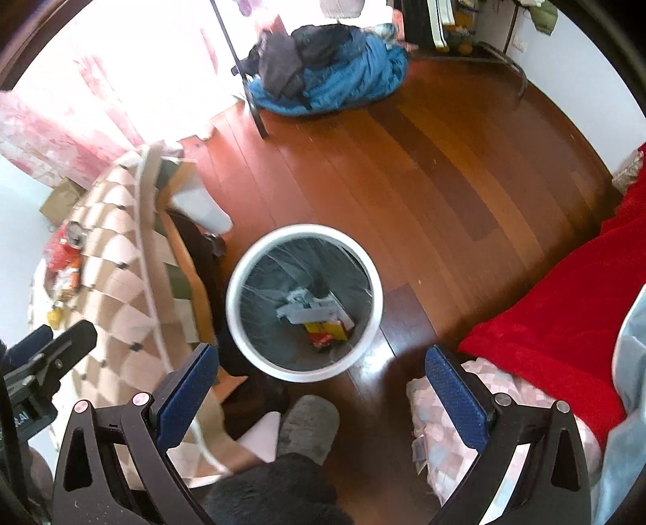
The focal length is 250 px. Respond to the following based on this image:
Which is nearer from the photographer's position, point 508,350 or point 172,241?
point 508,350

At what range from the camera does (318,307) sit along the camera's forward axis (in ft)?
1.83

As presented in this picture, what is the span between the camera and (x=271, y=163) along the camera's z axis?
79.3 centimetres

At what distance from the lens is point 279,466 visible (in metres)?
0.24

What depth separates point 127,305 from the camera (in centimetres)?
25.5

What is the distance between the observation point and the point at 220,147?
2.833 feet

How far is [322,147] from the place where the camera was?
0.78 meters

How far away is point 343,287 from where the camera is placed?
555 mm

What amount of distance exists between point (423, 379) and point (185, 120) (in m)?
1.18

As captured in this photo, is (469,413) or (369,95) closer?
(469,413)

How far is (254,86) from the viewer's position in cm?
67.9

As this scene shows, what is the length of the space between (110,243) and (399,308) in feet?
2.10

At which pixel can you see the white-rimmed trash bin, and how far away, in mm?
(238, 327), 387 mm

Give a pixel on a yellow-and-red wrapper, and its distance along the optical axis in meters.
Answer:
(325, 331), 0.567 meters

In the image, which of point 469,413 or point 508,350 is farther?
point 508,350

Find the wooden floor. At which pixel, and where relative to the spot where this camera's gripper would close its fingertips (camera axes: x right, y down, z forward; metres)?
(424, 182), offset (0.322, -0.324, 0.560)

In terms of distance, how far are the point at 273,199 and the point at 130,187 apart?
46.3 cm

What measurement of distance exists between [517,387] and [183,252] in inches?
24.38

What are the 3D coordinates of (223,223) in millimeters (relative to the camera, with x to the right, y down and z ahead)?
(-300, -156, 716)

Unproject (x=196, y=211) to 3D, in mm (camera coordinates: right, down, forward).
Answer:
(-340, -172, 605)
